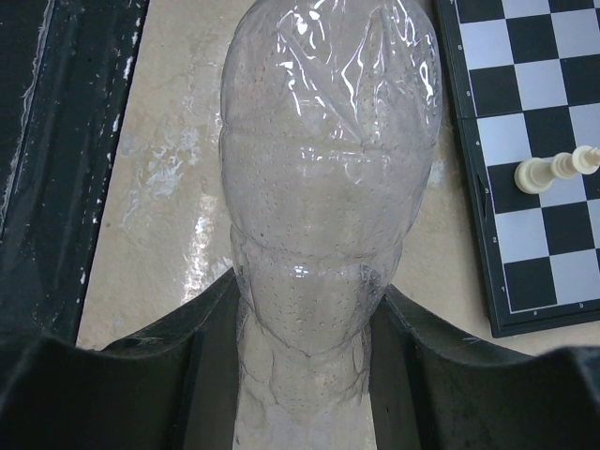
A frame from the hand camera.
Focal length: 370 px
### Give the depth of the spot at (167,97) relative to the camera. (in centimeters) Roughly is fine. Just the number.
27

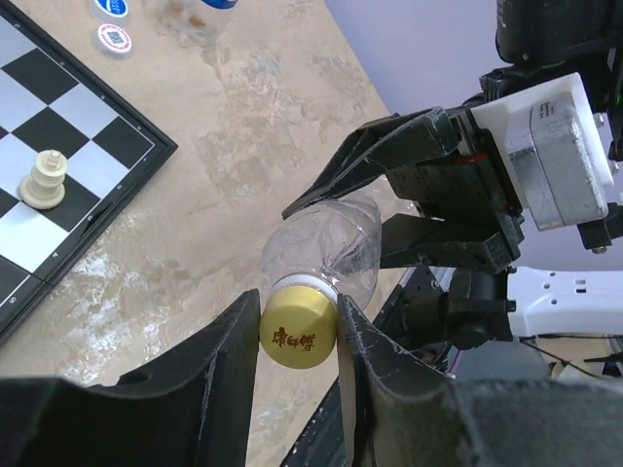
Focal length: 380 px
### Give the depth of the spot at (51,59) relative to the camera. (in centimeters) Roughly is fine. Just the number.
29

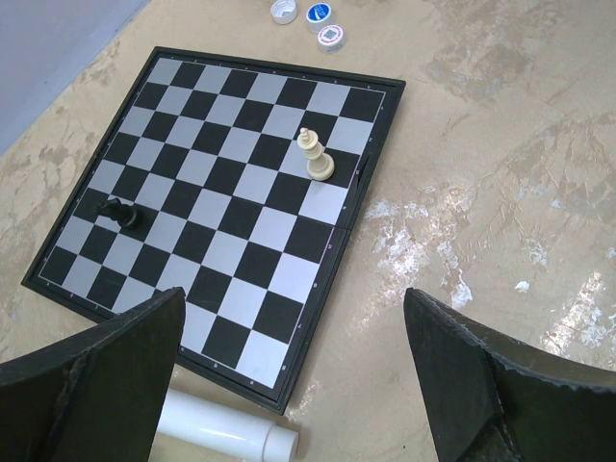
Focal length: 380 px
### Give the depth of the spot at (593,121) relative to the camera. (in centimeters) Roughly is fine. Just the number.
32

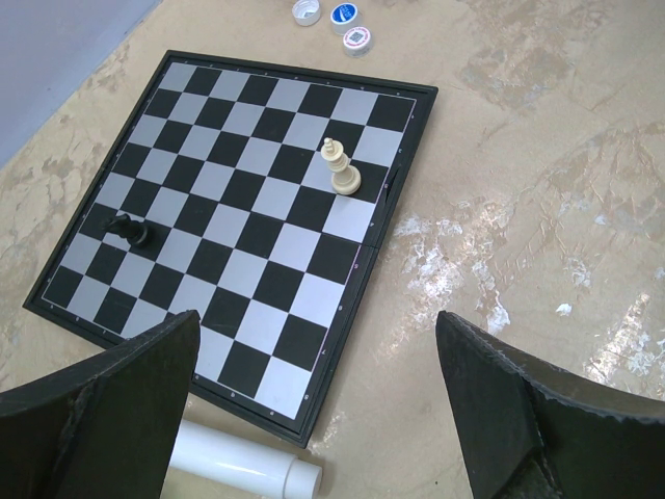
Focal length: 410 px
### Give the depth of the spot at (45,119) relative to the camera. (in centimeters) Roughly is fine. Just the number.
51

